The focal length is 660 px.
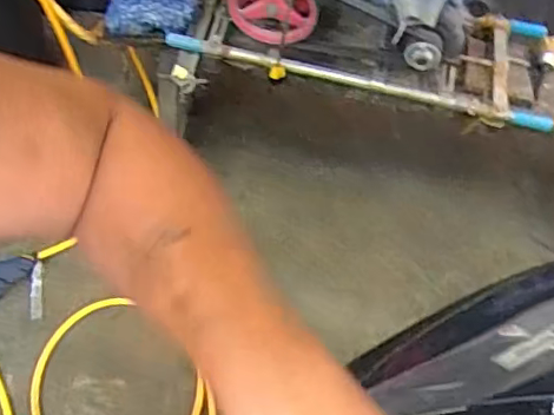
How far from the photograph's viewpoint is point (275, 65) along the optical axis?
1399 mm

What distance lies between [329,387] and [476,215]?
1630 millimetres

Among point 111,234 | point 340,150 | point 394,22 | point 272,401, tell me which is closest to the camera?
point 272,401

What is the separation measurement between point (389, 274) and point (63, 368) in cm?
79.3

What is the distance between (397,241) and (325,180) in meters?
0.255

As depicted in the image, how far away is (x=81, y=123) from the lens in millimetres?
355

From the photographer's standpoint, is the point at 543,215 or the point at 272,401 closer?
the point at 272,401

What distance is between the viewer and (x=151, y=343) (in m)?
1.508

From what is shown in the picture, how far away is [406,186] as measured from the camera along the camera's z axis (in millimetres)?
1839

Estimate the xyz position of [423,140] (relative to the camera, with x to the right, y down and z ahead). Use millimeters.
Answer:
(425, -194, 1946)

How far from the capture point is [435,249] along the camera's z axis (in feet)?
5.559

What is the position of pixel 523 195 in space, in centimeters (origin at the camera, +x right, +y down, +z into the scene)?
(69.2, -3.5, 189.8)

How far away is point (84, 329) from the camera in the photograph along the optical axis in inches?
59.82

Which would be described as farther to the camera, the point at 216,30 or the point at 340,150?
the point at 340,150

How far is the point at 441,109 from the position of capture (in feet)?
4.713

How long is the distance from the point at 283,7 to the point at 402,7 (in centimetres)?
23.4

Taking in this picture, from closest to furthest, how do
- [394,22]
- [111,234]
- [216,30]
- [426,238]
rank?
[111,234] < [394,22] < [216,30] < [426,238]

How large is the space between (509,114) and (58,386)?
1126 mm

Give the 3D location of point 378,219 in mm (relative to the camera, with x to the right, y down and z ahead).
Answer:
(260, 31, 1710)

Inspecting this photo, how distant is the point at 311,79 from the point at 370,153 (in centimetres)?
59.7

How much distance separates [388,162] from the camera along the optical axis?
6.450 feet

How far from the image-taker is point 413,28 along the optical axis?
1297mm

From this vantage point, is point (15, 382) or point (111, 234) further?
point (15, 382)
